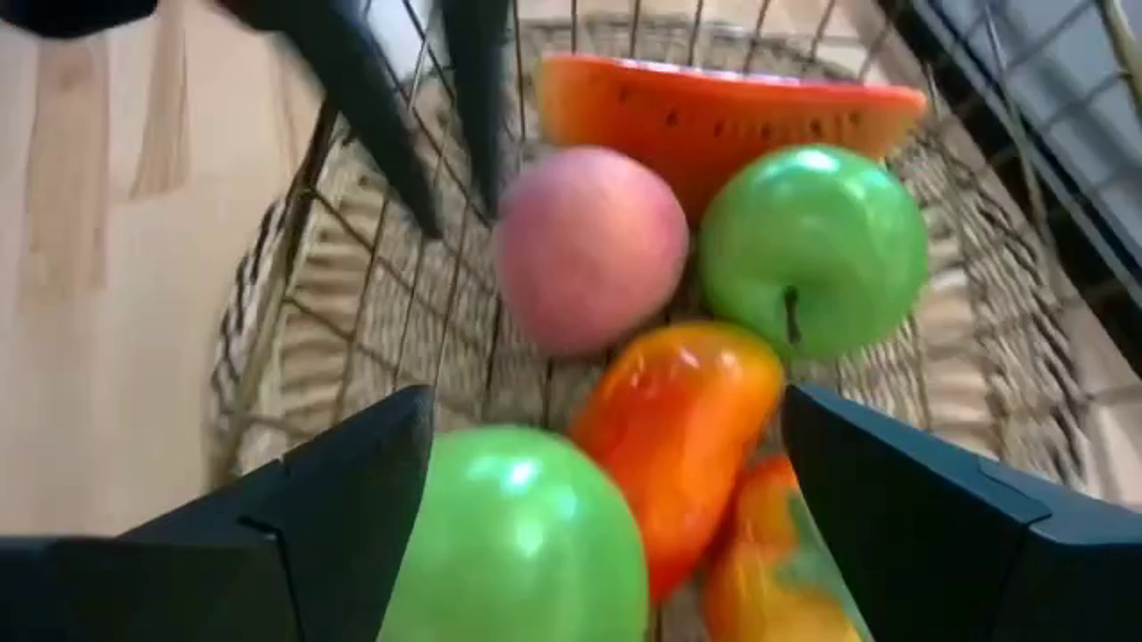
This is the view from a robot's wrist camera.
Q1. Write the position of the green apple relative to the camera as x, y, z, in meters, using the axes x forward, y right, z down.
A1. (0.188, 0.080, -0.029)

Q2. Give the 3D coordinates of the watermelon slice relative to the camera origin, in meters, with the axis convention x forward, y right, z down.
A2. (0.209, 0.044, -0.074)

